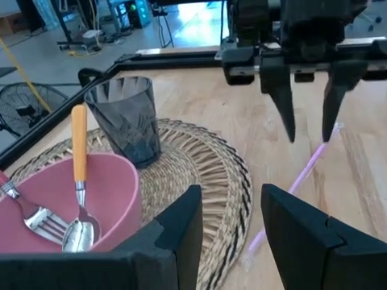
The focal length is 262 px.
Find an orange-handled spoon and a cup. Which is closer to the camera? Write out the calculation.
Orange-handled spoon: at (79, 162), depth ≈ 29.3 cm
Cup: at (127, 117), depth ≈ 33.0 cm
Comparison: 29.3 < 33.0
Answer: orange-handled spoon
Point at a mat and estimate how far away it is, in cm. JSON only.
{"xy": [204, 162], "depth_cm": 38.4}
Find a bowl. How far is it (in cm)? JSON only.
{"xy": [68, 202], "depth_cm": 30.7}
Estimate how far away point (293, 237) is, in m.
0.076
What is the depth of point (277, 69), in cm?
26.3
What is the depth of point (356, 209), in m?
0.295
